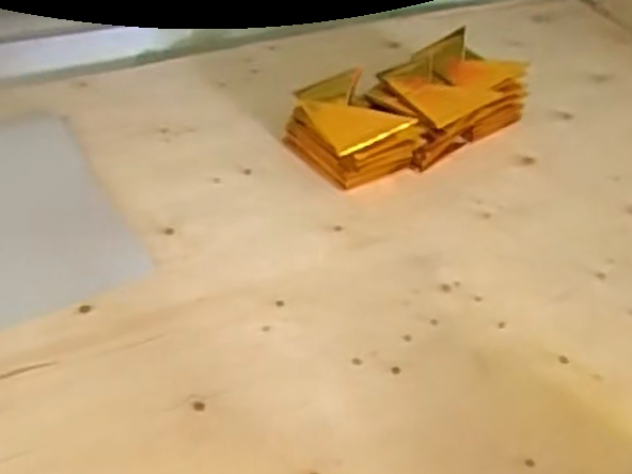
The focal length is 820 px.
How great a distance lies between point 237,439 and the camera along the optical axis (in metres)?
0.529

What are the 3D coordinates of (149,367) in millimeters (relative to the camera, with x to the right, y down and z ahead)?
(-115, 90, 568)

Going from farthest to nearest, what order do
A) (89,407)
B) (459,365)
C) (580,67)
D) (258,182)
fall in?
1. (580,67)
2. (258,182)
3. (459,365)
4. (89,407)

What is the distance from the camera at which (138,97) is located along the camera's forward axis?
84.0 cm

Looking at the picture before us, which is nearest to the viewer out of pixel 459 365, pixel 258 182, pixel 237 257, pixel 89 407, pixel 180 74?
pixel 89 407

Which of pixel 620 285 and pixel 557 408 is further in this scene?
pixel 620 285

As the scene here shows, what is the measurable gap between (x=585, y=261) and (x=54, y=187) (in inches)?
18.28

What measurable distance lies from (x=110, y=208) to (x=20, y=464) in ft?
0.827

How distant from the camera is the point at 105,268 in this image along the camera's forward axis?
0.638 meters

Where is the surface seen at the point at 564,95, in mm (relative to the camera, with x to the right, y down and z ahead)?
(286, -163, 939)

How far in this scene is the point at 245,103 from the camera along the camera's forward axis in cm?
85.3

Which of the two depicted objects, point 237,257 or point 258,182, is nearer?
point 237,257

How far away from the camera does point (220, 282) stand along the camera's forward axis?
640 millimetres

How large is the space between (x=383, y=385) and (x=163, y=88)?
1.430ft

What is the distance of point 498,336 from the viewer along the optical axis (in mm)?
622

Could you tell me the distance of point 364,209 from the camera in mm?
726

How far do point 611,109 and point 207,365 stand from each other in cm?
59.7

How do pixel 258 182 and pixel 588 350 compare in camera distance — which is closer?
pixel 588 350

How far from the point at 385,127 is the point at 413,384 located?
249 millimetres

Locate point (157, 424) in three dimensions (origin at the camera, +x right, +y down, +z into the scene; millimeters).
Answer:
(-103, 122, 533)

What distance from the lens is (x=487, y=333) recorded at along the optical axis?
624mm

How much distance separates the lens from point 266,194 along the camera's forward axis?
2.408 feet

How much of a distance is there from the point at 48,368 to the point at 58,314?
0.053m
